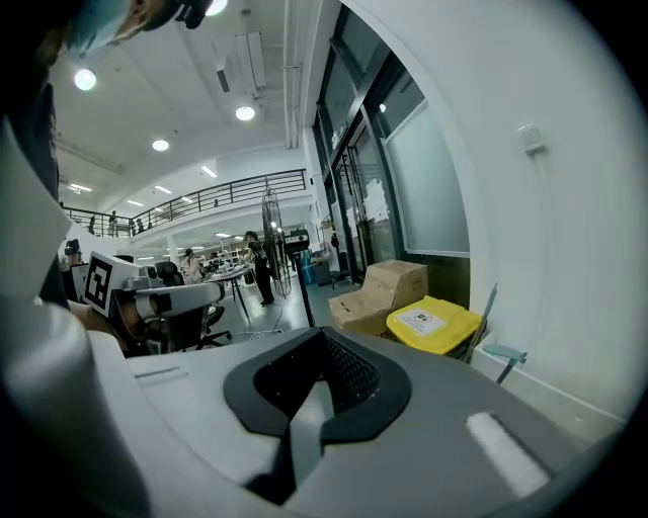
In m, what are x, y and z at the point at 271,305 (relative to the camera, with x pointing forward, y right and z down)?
(2.801, -0.993, 0.963)

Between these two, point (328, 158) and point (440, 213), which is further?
point (328, 158)

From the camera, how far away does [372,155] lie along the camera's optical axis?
167.8cm

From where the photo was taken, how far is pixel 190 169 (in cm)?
397.5

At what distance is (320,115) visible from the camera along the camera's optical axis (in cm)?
285.9

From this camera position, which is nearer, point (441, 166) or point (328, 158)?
point (441, 166)

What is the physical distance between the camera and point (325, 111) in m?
2.833

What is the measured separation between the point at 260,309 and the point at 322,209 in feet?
9.070

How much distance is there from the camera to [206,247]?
177.34 inches

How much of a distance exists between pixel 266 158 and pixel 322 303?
4868 mm

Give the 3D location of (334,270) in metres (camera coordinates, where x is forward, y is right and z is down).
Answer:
(3.853, 0.283, 0.392)

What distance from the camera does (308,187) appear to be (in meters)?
4.692

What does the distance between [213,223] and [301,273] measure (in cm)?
463.8

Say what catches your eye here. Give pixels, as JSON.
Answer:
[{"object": "dustpan", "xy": [503, 351]}]

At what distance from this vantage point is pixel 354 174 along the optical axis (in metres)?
2.166

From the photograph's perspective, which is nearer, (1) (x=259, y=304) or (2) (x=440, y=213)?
(2) (x=440, y=213)

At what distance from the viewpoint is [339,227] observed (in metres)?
3.453

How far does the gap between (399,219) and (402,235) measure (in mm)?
172
